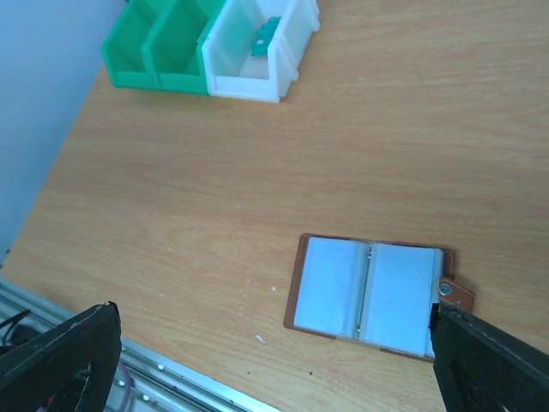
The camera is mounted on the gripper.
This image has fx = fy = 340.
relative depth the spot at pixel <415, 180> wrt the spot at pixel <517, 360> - 30cm
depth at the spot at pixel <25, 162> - 68cm
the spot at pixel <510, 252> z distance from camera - 30cm
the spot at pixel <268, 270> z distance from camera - 39cm
